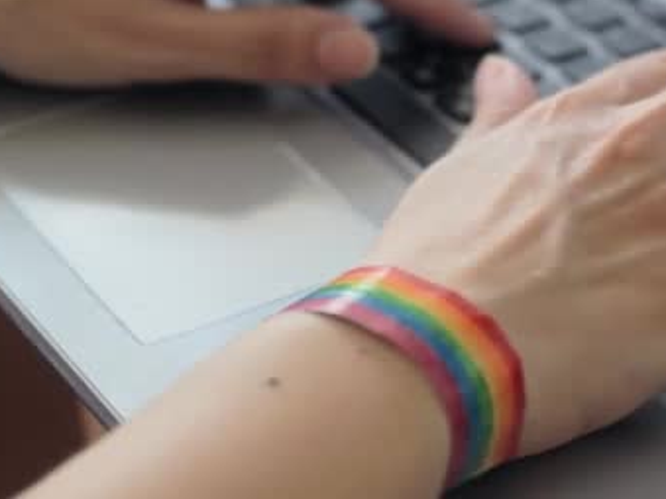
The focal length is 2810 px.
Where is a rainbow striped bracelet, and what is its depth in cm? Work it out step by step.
Location: (441, 356)
Edge pixels: (356, 270), (519, 439)
Size in the image = √((519 − 356)² + (439 − 270)²) = 235 px
Actual size ≈ 5.1 cm
Distance = focal length × actual size ÷ size in the image = 2810 × 5.1 ÷ 235 = 61.0 cm
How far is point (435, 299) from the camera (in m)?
0.620
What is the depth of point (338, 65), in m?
0.739
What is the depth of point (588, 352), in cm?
62.6
